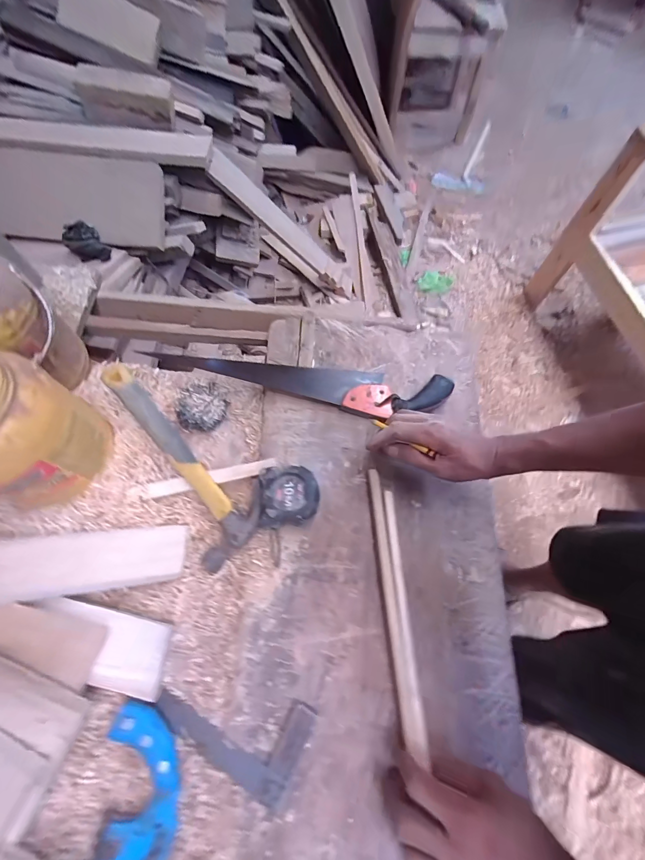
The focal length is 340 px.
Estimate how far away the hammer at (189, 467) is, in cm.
49.5
